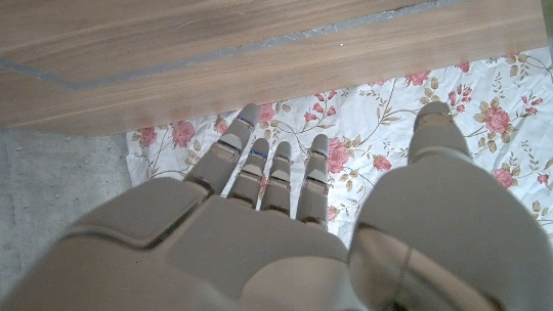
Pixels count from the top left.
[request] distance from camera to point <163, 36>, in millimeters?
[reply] 248 millimeters, roughly.
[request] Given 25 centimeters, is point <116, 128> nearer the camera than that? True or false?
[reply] false
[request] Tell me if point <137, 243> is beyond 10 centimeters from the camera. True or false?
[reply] false
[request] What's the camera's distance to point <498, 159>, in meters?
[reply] About 0.474 meters from the camera.
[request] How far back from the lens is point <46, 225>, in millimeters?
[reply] Estimated at 475 millimeters.
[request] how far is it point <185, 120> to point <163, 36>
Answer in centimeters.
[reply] That's roughly 33.3 centimeters.
